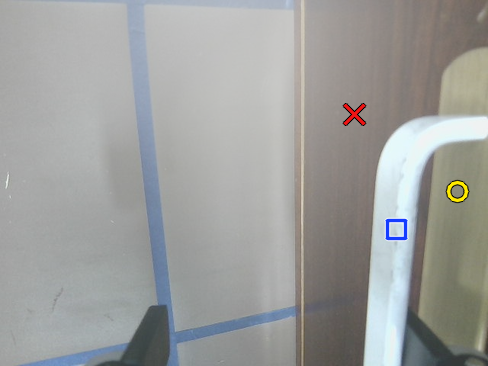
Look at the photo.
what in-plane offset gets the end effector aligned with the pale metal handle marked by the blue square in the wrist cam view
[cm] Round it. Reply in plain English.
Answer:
Go 4 centimeters to the right and 4 centimeters up.
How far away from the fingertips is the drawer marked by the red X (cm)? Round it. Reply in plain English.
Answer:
It's 11 centimeters.
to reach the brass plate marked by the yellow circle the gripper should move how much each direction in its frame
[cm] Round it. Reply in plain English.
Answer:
The fingertips need to go 7 centimeters to the right, 6 centimeters up and 2 centimeters back.
